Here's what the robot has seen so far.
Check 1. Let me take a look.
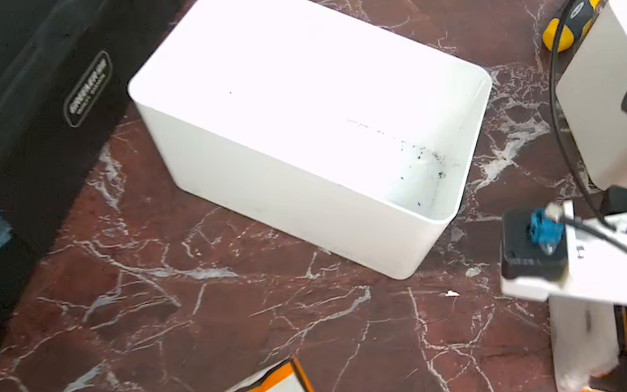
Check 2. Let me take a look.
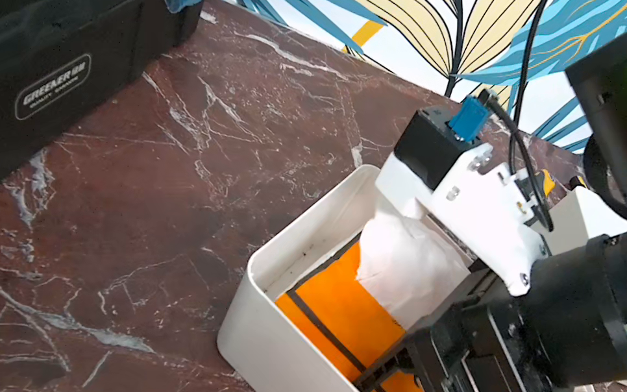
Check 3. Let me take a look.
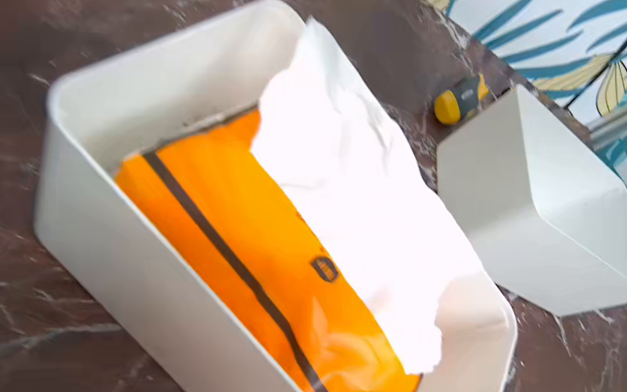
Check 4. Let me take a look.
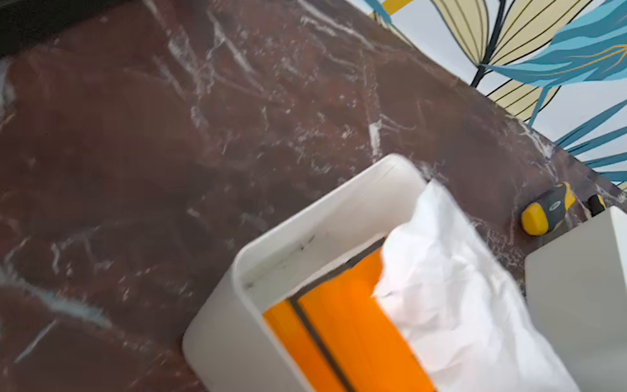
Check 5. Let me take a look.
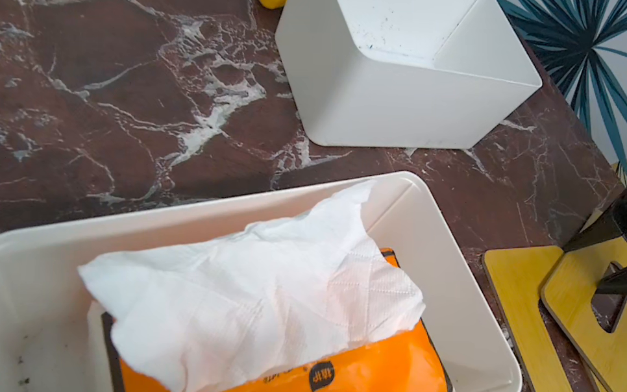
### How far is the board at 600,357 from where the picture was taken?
382 mm.

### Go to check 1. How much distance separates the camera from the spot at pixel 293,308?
313 mm.

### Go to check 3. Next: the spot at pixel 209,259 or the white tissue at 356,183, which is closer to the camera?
The spot at pixel 209,259.

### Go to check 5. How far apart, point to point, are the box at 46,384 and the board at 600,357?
437 mm.

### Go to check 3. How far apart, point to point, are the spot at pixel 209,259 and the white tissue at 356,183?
71 mm.

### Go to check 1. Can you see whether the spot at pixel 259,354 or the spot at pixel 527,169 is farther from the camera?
The spot at pixel 527,169.

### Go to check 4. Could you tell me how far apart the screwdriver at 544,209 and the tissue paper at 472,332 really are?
301 mm.

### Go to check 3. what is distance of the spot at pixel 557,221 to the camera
501 mm.

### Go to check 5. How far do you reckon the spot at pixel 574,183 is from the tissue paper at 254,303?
501 mm.

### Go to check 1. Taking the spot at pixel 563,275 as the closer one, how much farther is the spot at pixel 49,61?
62 mm.

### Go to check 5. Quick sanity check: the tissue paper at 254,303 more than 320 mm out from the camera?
No.

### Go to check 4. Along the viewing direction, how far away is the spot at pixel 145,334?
227 mm.

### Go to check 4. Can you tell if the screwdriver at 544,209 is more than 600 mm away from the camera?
No.

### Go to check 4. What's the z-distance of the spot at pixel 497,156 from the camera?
492 mm.

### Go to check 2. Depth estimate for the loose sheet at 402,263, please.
268 mm.

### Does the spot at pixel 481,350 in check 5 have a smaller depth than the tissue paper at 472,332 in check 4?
No.

